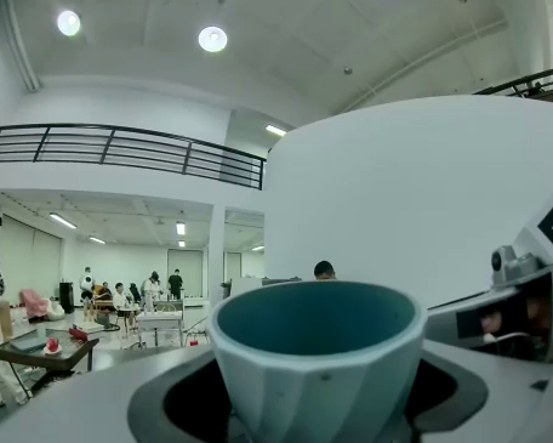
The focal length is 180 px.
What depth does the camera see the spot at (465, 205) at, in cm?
about 83.0 cm

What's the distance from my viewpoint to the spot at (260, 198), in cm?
about 364.4 cm

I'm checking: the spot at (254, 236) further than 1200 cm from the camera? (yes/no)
no

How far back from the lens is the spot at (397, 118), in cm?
about 138.1 cm

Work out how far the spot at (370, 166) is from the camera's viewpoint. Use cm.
about 157.9 cm

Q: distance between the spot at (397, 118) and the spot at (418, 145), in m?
about 0.392 m

